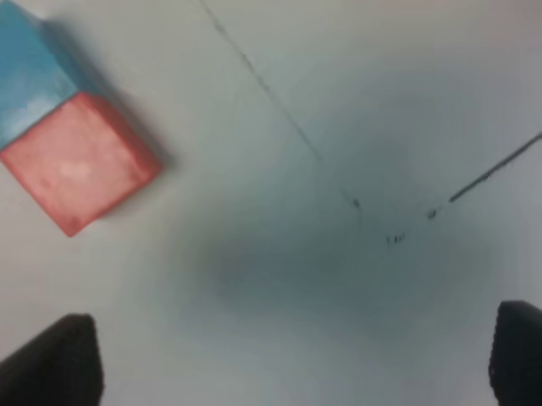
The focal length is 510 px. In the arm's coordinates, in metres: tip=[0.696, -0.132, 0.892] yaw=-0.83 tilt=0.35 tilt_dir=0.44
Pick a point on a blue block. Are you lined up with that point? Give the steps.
Blue block: pixel (40, 76)
Where the gripper would land: (239, 250)
Gap right in the picture ≈ -0.076 m
Gap up in the picture ≈ 0.071 m
Picture right, in the arm's axes = (cos(yaw), sin(yaw)) = (cos(-0.83), sin(-0.83)) = (0.675, -0.738)
Picture up, in the arm's axes = (-sin(yaw), cos(yaw)) = (0.738, 0.675)
Move = gap right * picture right + gap up * picture up = -0.076 * (0.675, -0.738) + 0.071 * (0.738, 0.675) = (0.001, 0.104) m
Goal = tip + move = (0.696, -0.132) + (0.001, 0.104) = (0.697, -0.028) m
Distance to move = sqrt(0.001^2 + 0.104^2) = 0.104 m
Lined up (within 0.02 m)? 0.104 >= 0.02, so no
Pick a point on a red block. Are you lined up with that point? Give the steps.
Red block: pixel (81, 161)
Where the gripper would land: (239, 250)
Gap right in the picture ≈ -0.062 m
Gap up in the picture ≈ 0.040 m
Picture right, in the arm's axes = (cos(yaw), sin(yaw)) = (cos(-0.83), sin(-0.83)) = (0.675, -0.738)
Picture up, in the arm's axes = (-sin(yaw), cos(yaw)) = (0.738, 0.675)
Move = gap right * picture right + gap up * picture up = -0.062 * (0.675, -0.738) + 0.040 * (0.738, 0.675) = (-0.012, 0.073) m
Goal = tip + move = (0.696, -0.132) + (-0.012, 0.073) = (0.684, -0.059) m
Distance to move = sqrt((-0.012)^2 + 0.073^2) = 0.074 m
Lined up (within 0.02 m)? 0.074 >= 0.02, so no
